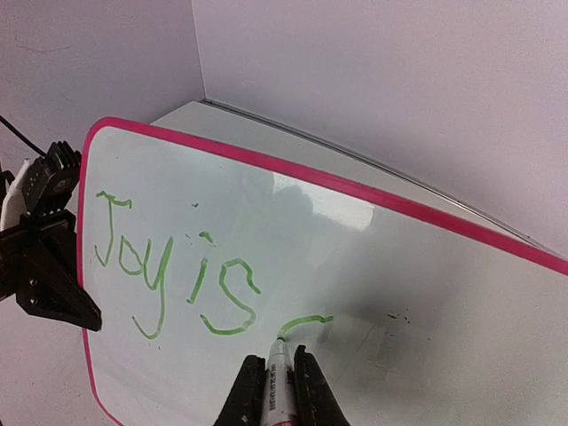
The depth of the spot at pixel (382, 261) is 11.9 centimeters.
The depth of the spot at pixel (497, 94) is 34.6 centimeters.
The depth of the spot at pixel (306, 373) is 8.1 centimeters.
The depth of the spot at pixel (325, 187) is 12.3 centimeters.
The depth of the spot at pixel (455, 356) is 11.3 centimeters.
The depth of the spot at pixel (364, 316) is 12.5 centimeters.
